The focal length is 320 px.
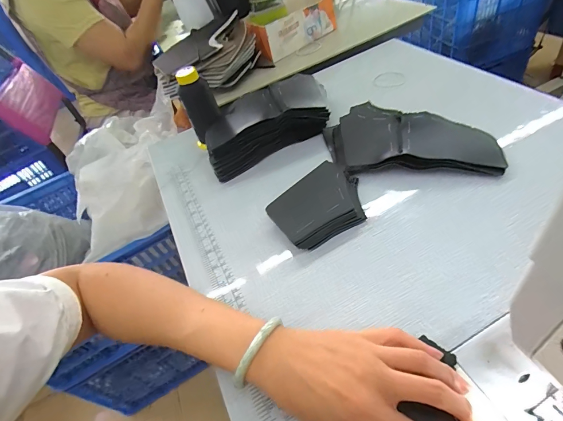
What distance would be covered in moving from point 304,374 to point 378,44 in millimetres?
632

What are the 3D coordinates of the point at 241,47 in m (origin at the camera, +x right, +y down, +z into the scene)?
(-0.072, -0.301, 0.598)

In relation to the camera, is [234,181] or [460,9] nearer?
[234,181]

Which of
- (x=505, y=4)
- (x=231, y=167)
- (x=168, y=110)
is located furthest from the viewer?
(x=505, y=4)

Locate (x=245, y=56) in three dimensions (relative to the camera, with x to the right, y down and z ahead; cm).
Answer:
(-6.7, -28.9, 61.1)

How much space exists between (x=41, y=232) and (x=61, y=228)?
0.03m

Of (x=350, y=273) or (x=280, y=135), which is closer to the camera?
(x=350, y=273)

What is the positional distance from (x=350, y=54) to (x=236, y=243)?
47.2cm

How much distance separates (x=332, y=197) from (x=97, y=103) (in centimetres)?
96.0

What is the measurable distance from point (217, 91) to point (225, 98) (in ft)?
0.07

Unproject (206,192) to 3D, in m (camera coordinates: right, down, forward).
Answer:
(-0.105, -0.025, 0.464)

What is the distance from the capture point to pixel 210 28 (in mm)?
670

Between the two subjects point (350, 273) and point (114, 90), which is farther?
point (114, 90)

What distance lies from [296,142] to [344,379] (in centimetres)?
34.9

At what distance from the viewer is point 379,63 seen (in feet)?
1.93

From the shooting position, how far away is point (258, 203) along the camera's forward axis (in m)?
0.42

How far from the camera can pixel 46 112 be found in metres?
1.05

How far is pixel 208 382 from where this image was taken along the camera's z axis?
1301mm

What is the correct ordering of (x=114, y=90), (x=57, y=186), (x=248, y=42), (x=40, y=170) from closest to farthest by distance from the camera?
(x=248, y=42) < (x=57, y=186) < (x=114, y=90) < (x=40, y=170)

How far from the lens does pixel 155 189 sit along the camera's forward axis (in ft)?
2.03

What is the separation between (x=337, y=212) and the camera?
0.35 metres

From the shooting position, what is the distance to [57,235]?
67.1 centimetres

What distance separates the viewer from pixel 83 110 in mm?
1111
